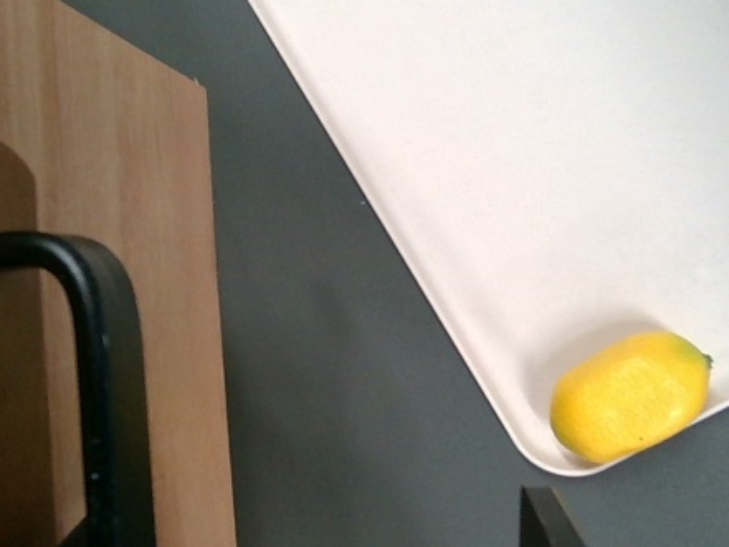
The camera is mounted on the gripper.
Q: Does this frame include the tray? Write 1 for yes and 0 for no.
A: 1
Q: What depth would a depth sensor at the camera report for the spot at pixel column 258, row 404?
A: Approx. 41.0 cm
